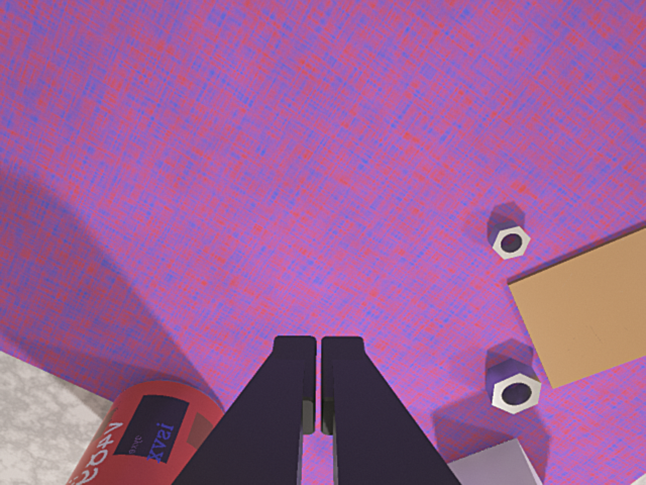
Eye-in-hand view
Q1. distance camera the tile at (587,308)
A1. 25.3 cm

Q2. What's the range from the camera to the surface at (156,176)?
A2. 22.9 cm

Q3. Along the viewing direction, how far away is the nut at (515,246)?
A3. 23.6 cm

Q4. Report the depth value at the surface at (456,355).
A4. 27.0 cm

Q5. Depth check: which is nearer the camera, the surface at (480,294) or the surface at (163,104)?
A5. the surface at (163,104)

